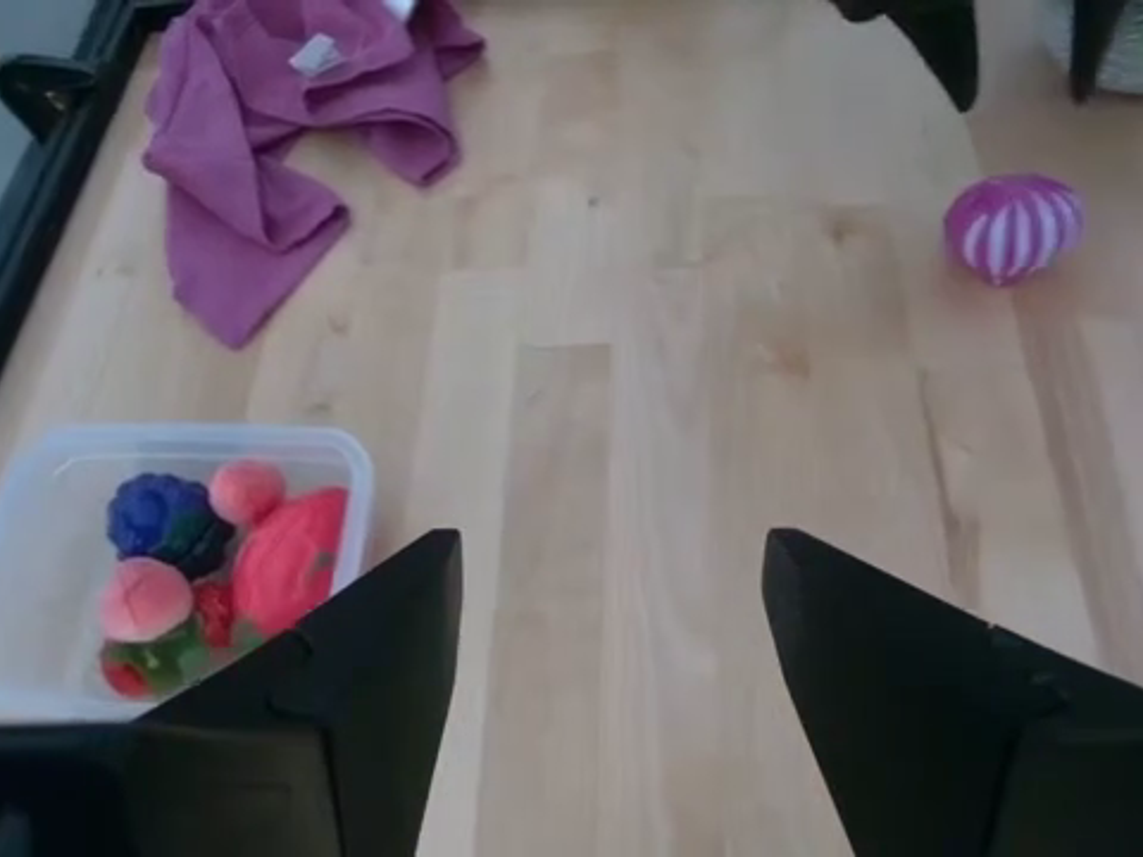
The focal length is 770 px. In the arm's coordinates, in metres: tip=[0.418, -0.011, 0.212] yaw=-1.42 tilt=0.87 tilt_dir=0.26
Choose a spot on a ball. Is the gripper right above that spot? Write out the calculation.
Ball: pixel (1015, 215)
Going straight down, the gripper lands at: (655, 761)
Error right in the image ~ 0.168 m
Error up in the image ~ 0.204 m
Image right, in the arm's axes = (cos(yaw), sin(yaw)) = (cos(-1.42), sin(-1.42)) = (0.150, -0.989)
Image up, in the arm's axes = (-sin(yaw), cos(yaw)) = (0.989, 0.150)
Move = error right * image right + error up * image up = 0.168 * (0.150, -0.989) + 0.204 * (0.989, 0.150) = (0.227, -0.136) m
Target = tip + move = (0.418, -0.011) + (0.227, -0.136) = (0.645, -0.147) m
Distance to move = sqrt(0.227**2 + (-0.136)**2) = 0.265 m
Lined up (within 0.02 m)? 0.265 >= 0.02, so no
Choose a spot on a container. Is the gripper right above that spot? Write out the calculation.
Container: pixel (15, 646)
Going straight down, the gripper lands at: (655, 761)
Error right in the image ~ -0.270 m
Error up in the image ~ 0.047 m
Image right, in the arm's axes = (cos(yaw), sin(yaw)) = (cos(-1.42), sin(-1.42)) = (0.150, -0.989)
Image up, in the arm's axes = (-sin(yaw), cos(yaw)) = (0.989, 0.150)
Move = error right * image right + error up * image up = -0.270 * (0.150, -0.989) + 0.047 * (0.989, 0.150) = (0.006, 0.274) m
Target = tip + move = (0.418, -0.011) + (0.006, 0.274) = (0.424, 0.263) m
Distance to move = sqrt(0.006**2 + 0.274**2) = 0.274 m
Lined up (within 0.02 m)? 0.274 >= 0.02, so no
